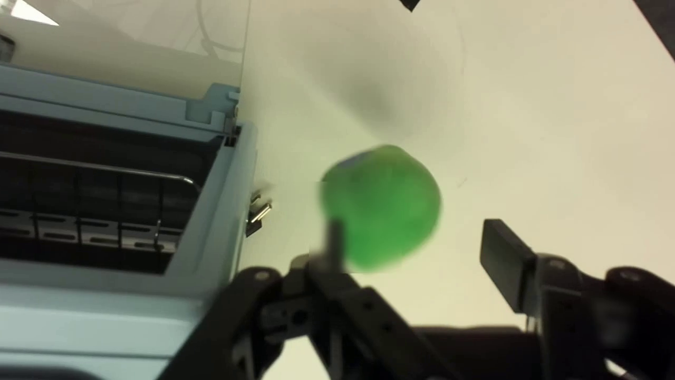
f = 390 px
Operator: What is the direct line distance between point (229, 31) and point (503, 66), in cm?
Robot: around 19.7 cm
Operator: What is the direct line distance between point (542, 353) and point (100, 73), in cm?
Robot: around 28.9 cm
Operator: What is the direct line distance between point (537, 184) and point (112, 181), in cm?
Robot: around 32.6 cm
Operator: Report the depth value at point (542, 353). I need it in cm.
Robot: around 7.8 cm
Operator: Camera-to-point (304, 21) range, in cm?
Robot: around 25.7 cm
